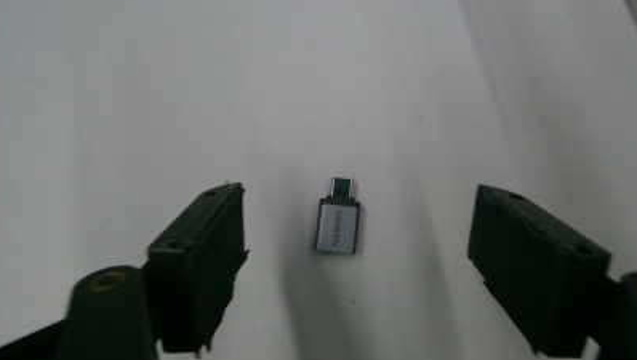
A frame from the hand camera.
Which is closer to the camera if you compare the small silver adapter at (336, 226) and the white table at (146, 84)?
the small silver adapter
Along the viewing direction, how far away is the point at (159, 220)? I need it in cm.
approximately 13.3 cm
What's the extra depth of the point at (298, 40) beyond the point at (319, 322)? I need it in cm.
approximately 2.3 cm
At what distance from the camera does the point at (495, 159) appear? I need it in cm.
approximately 12.9 cm
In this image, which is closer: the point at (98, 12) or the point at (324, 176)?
the point at (324, 176)
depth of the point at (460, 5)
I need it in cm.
approximately 14.3 cm
